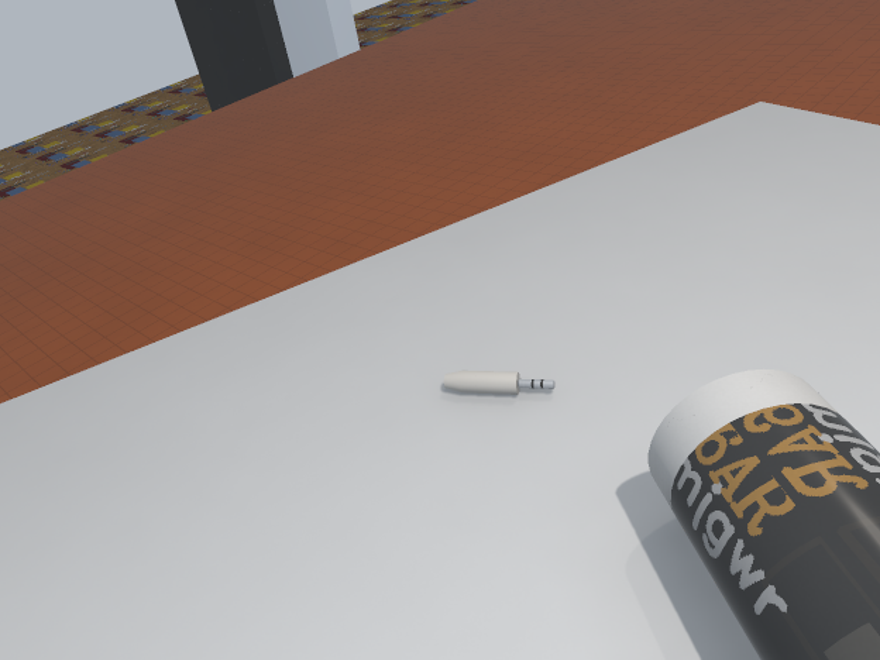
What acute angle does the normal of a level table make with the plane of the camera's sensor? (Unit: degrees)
34°.
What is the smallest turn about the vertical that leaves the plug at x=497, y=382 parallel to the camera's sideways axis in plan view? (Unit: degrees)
13°.
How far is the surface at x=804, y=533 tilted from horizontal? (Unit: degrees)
30°.
